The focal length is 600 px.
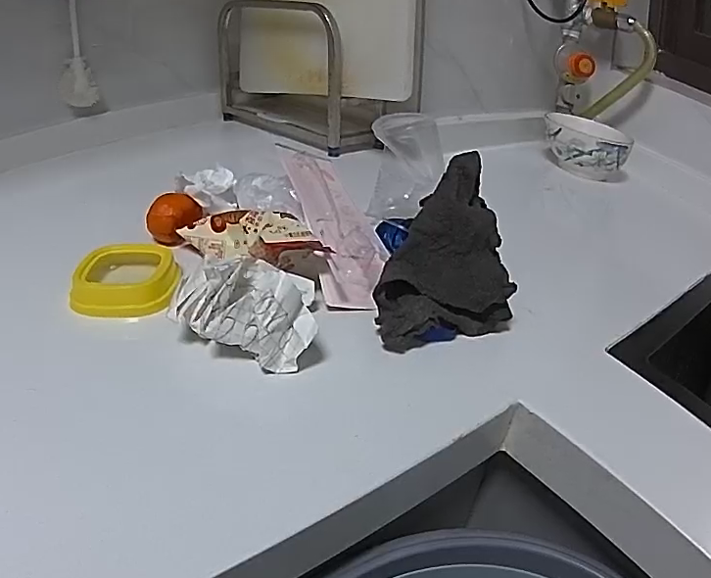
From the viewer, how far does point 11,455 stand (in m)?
0.237

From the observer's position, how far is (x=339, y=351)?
334 mm

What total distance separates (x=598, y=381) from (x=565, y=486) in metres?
0.072

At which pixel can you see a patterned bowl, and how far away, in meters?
(590, 148), 0.675 meters

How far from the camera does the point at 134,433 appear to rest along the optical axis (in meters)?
0.260

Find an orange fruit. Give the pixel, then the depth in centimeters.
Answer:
[170, 216], 41.7 centimeters

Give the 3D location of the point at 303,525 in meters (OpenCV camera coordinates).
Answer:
(-0.019, 0.094, 0.225)

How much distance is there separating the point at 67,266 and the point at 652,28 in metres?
0.903

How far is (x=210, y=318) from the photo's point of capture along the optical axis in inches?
12.08

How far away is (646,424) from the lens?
31.0 centimetres

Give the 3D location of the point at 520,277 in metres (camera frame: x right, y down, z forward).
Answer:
(0.124, -0.012, 0.442)

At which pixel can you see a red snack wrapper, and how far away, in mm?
(252, 233), 392 mm

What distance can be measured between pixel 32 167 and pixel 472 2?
546 mm

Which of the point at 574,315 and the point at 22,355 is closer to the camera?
the point at 22,355

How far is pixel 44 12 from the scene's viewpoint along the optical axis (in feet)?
1.875

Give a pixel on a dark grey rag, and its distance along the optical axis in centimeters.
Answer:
(448,261), 37.0 centimeters

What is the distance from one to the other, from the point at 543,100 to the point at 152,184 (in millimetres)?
575

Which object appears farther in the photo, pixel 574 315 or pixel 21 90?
pixel 21 90

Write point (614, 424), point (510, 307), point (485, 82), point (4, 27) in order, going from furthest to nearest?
point (485, 82) → point (4, 27) → point (510, 307) → point (614, 424)

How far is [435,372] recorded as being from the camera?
0.326 m

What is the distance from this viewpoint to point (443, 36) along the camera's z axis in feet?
2.119

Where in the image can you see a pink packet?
[340,231]

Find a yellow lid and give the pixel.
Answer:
(121, 280)
